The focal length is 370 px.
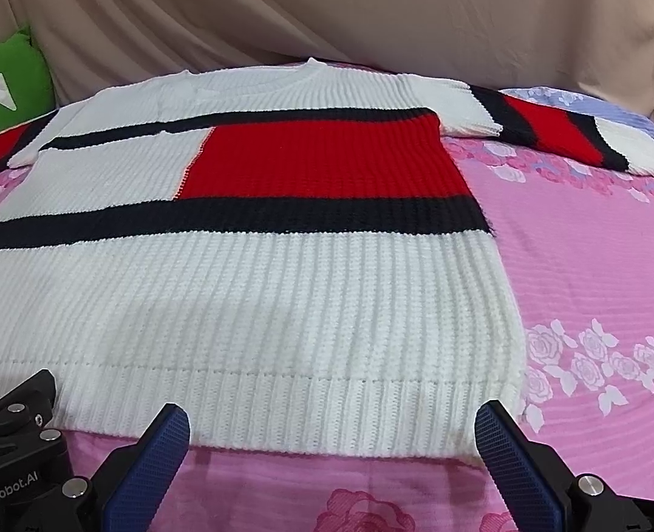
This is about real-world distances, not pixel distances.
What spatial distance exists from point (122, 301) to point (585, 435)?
254mm

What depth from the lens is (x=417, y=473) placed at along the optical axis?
0.127 m

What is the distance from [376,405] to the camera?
0.148 meters

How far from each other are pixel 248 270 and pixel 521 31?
0.577 m

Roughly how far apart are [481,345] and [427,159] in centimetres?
19.1

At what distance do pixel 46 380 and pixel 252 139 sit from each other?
0.271 meters

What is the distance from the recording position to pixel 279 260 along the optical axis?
0.212 meters

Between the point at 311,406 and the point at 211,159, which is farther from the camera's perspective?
the point at 211,159

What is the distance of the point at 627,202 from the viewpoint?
30.1 centimetres

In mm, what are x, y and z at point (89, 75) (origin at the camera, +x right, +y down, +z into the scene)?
(-457, -382, 545)

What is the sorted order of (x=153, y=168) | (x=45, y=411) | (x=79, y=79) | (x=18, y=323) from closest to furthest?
(x=45, y=411) → (x=18, y=323) → (x=153, y=168) → (x=79, y=79)

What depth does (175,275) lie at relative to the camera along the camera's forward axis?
20.1cm

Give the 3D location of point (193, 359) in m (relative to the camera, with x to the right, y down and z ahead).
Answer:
(-0.063, 0.043, 0.163)

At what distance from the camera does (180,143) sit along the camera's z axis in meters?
0.335

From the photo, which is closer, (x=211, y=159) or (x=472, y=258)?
(x=472, y=258)

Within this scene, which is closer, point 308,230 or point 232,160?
point 308,230

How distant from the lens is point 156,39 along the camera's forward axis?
1.681 feet

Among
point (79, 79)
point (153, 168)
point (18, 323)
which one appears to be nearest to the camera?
point (18, 323)

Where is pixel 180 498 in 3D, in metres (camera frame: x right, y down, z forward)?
(-0.058, 0.089, 0.115)

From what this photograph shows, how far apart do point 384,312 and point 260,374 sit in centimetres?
6.9

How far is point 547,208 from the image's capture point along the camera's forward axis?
27.2cm

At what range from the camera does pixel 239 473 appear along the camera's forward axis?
126 mm

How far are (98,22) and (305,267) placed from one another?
0.663m
